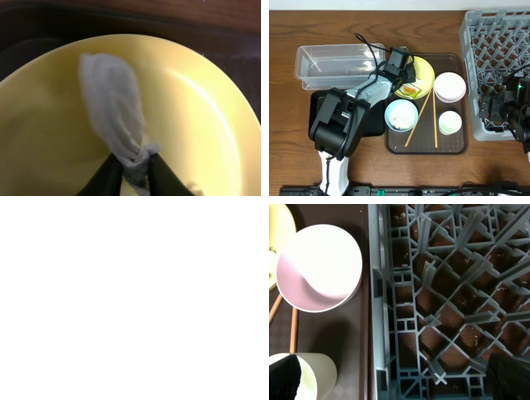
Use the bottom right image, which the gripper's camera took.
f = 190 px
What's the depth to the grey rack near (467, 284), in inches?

10.1

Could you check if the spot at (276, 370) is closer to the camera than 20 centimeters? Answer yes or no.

Yes

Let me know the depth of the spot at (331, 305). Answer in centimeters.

26.0

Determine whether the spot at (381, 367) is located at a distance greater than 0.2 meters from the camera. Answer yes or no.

No

